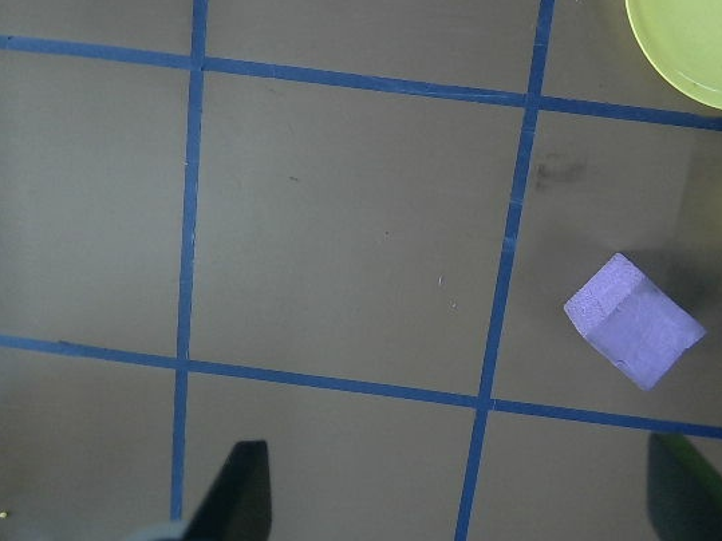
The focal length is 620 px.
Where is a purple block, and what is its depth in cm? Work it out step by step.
Location: (620, 312)
Edge pixels: (588, 282), (674, 361)
Span in the image = √((674 - 588)² + (361 - 282)²) = 117 px
Actual span ≈ 7.9 cm
Distance = focal length · actual span / span in the image = 620 · 7.9 / 117 = 41.9 cm
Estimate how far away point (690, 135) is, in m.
0.445
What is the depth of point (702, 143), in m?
0.446
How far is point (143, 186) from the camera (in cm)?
47.1
